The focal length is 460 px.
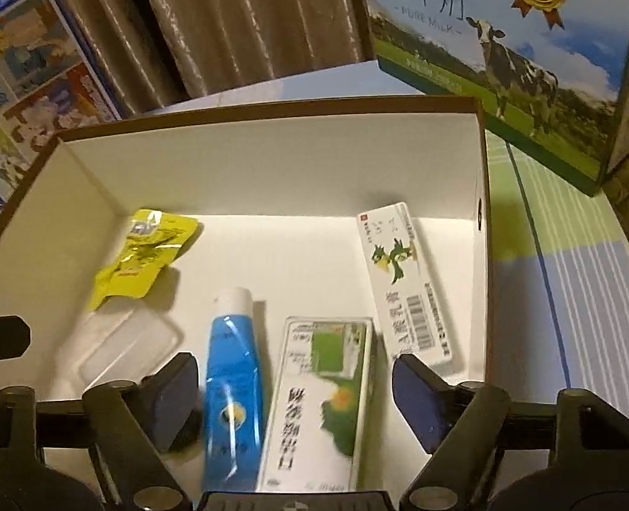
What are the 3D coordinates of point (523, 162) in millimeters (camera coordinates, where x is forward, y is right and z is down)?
(373, 181, -80)

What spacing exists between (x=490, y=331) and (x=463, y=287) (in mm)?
137

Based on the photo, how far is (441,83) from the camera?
418 mm

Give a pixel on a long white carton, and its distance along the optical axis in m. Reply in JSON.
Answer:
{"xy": [404, 281], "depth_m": 0.302}

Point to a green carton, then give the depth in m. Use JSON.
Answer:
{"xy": [321, 401], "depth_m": 0.264}

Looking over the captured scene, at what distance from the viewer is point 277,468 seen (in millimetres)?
246

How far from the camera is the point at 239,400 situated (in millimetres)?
295

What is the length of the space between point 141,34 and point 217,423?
4.537ft

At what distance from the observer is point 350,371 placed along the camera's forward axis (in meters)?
0.27

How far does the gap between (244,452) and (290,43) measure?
1384 millimetres

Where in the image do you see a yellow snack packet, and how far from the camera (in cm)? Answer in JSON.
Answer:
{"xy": [142, 256], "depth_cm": 37.9}

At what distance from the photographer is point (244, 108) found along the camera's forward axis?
30.3 cm

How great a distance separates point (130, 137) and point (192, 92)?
1.26 m

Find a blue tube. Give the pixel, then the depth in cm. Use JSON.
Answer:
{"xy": [233, 381], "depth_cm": 30.1}

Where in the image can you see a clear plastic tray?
(121, 352)

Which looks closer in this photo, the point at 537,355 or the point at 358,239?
the point at 537,355

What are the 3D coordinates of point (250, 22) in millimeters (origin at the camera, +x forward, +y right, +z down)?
(1288, -189, -703)

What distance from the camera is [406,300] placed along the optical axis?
11.61 inches

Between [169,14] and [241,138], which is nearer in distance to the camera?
[241,138]

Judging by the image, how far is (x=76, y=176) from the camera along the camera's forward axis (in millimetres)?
383

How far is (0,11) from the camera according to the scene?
344 mm

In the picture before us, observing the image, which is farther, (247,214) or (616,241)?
(247,214)
